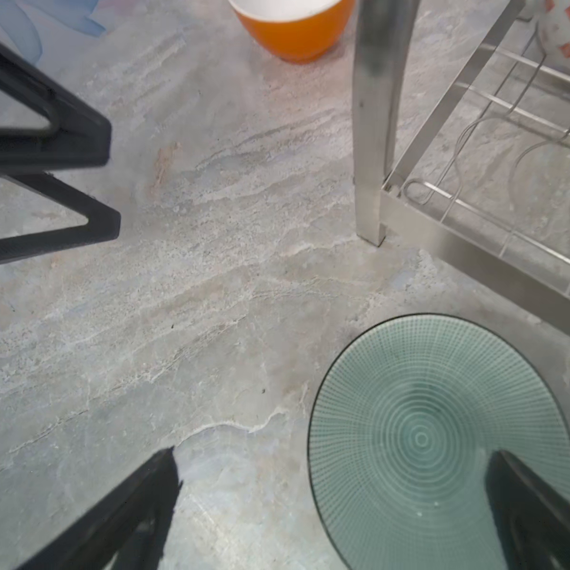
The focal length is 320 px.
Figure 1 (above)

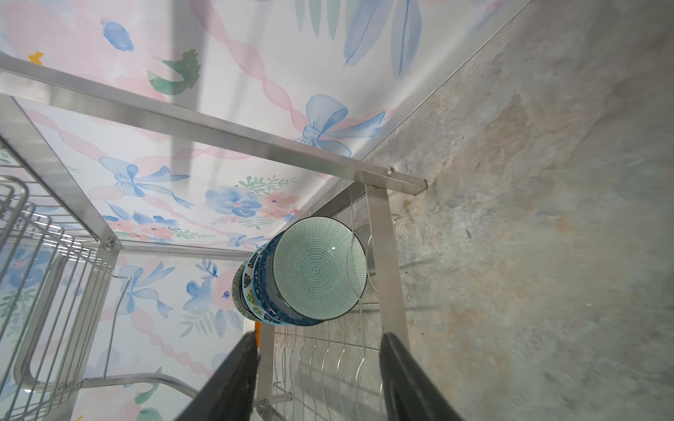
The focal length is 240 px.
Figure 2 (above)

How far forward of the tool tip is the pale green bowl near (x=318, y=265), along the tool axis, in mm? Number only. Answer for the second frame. 165
